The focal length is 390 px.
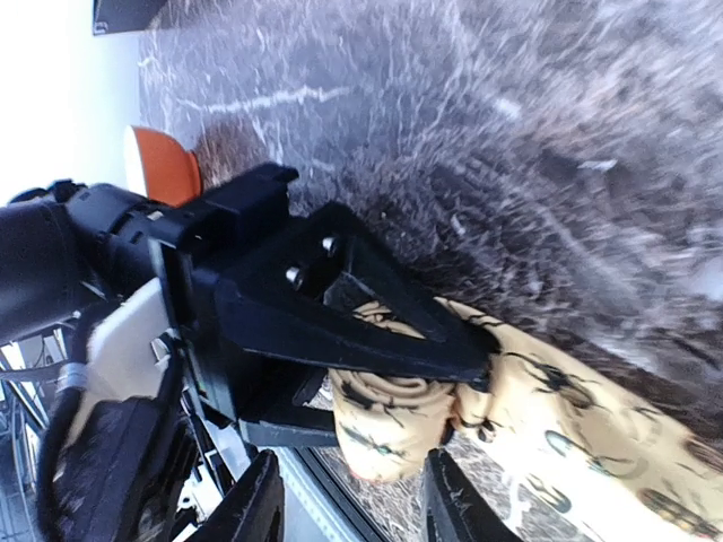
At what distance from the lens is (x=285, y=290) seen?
0.105 meters

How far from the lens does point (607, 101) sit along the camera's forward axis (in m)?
0.071

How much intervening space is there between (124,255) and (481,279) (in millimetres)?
133

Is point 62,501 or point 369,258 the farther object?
point 369,258

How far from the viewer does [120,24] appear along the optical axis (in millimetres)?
352

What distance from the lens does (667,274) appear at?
0.070 m

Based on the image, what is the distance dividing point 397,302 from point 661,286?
80 millimetres

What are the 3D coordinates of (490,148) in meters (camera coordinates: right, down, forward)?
(0.040, -0.035, 0.102)

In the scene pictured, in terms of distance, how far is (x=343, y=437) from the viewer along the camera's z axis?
0.116 m

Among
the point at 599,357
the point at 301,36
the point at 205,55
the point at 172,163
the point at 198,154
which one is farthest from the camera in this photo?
the point at 198,154

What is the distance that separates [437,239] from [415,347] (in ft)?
0.133

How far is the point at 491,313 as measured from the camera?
11.8cm

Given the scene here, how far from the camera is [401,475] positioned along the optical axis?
114 mm

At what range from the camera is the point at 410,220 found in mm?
136

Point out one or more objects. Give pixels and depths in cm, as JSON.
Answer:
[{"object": "small roll", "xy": [390, 435], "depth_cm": 10.9}]

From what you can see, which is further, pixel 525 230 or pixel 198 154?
pixel 198 154

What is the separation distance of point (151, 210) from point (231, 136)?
0.374 ft

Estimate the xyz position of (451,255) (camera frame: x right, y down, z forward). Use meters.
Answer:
(0.033, -0.005, 0.125)
